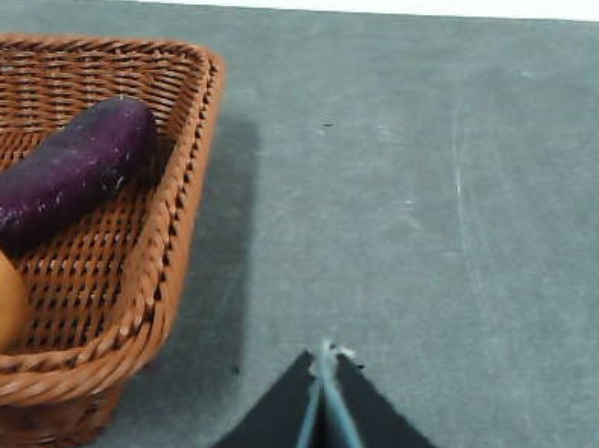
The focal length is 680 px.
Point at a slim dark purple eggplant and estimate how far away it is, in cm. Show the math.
Pixel: (90, 158)
Endpoints: (34, 151), (79, 216)
Size in pixels = √((79 − 34)² + (216 − 151)²) = 79 px
Actual size ≈ 3.9 cm
Depth = focal length × actual size ÷ size in pixels = 680 × 3.9 ÷ 79 = 33.6 cm
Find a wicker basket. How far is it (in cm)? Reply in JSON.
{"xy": [107, 281], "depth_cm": 31.8}
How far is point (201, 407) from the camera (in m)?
0.274
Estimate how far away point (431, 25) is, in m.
0.703
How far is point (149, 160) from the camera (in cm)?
38.9
